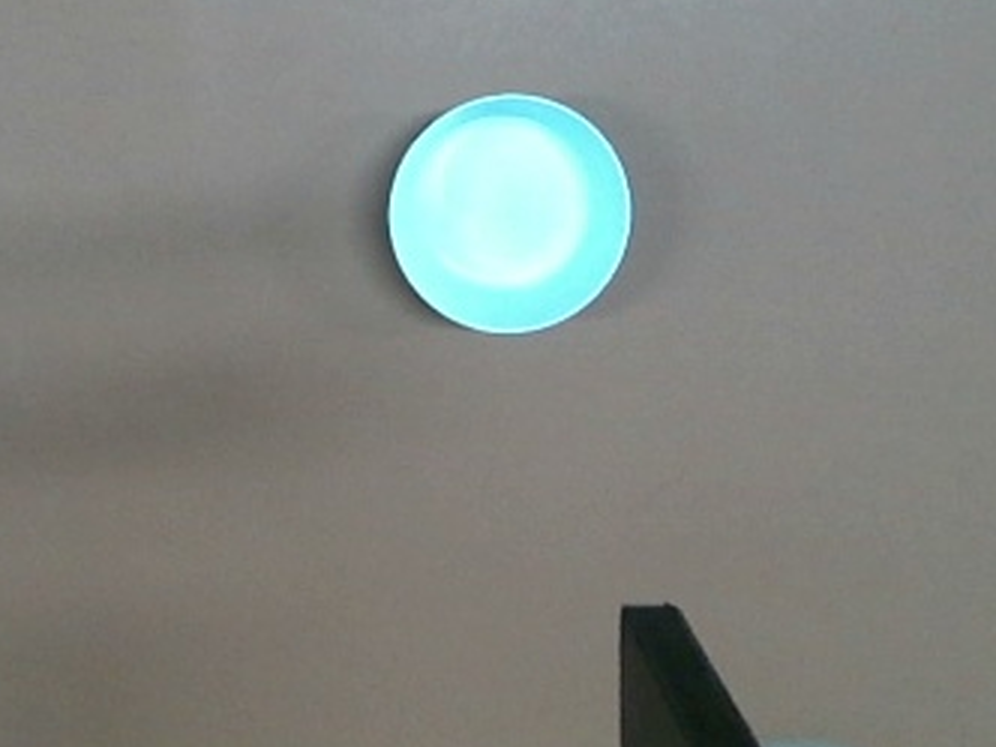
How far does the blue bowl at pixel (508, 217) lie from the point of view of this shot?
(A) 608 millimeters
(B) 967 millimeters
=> (A)
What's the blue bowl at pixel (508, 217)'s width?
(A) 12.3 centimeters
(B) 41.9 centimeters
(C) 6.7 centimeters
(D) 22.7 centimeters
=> (A)
